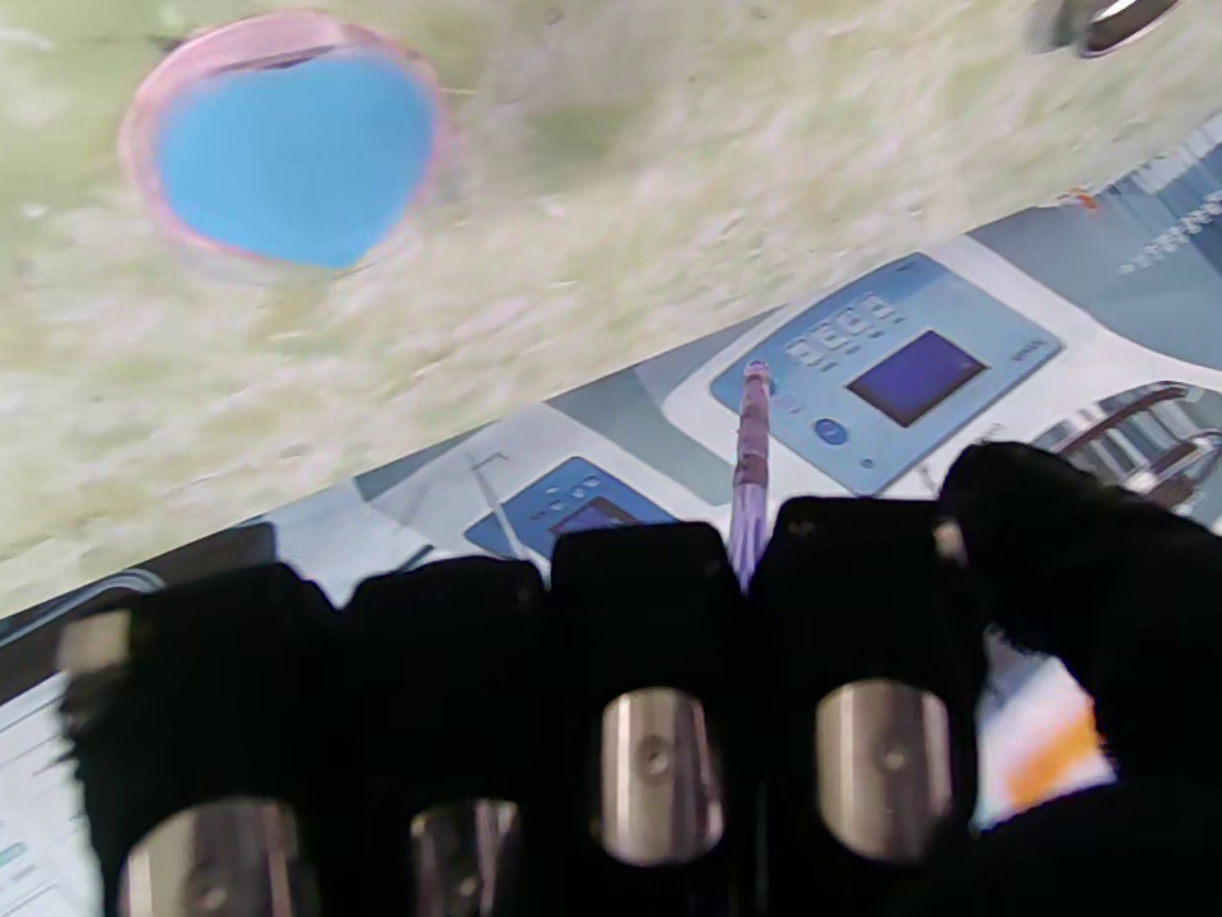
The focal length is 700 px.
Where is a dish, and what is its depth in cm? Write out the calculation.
Location: (281, 150)
Edge pixels: (136, 93), (430, 182)
Size in the image = sqrt((430 - 136)**2 + (182 - 93)**2) = 307 px
Physical size ~ 8.8 cm
Distance from the camera = focal length * physical size / size in the image = 700 * 8.8 / 307 = 20.1 cm
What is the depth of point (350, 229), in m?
0.24
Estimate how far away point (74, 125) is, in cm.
16.2
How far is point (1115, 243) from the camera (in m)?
0.81
